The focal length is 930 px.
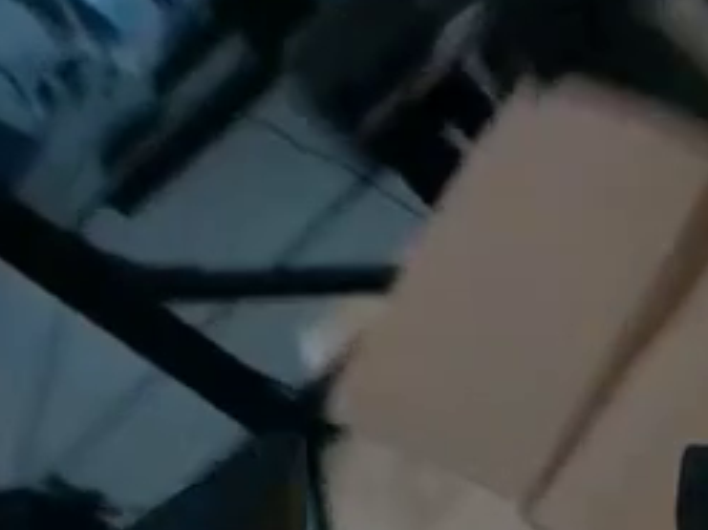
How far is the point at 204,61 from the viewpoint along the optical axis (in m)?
1.146

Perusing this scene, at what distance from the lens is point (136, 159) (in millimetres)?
1164

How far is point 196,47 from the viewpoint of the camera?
1154 millimetres

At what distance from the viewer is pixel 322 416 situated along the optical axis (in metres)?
0.823

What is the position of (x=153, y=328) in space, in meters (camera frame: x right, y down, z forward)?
(-0.156, 0.050, 0.740)

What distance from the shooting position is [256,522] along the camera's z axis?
0.271 ft

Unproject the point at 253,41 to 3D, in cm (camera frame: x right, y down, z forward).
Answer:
(-11.4, -25.7, 109.9)

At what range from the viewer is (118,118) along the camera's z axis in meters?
1.213

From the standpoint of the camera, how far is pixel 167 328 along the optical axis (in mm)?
744

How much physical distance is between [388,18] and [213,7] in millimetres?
882

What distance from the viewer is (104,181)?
1.187m

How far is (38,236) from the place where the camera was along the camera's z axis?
2.273ft

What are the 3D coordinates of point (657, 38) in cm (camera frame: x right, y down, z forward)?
(8.0, -5.9, 24.4)
